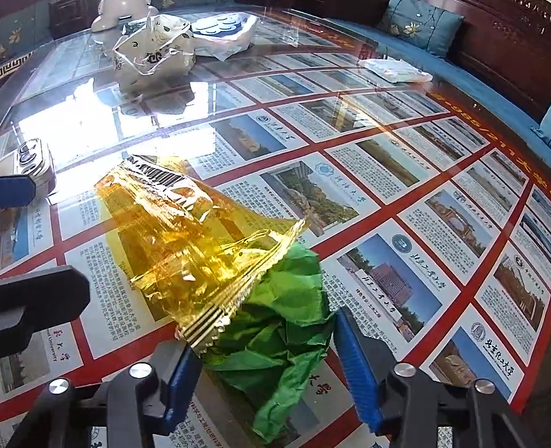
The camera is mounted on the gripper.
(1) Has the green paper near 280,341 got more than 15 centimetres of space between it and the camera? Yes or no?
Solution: no
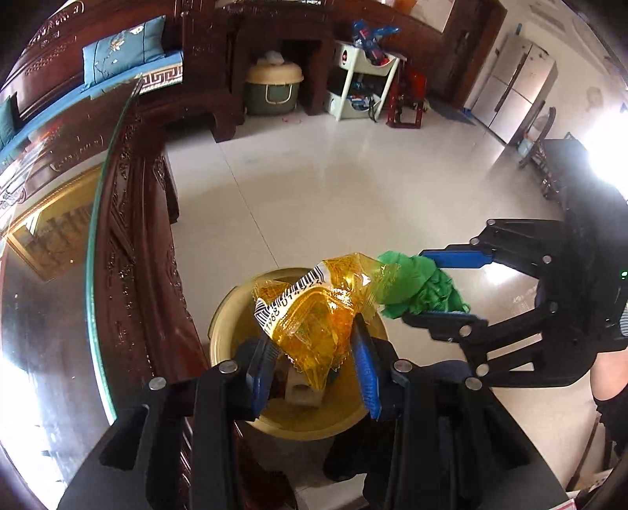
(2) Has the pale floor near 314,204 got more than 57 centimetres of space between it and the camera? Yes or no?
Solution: yes
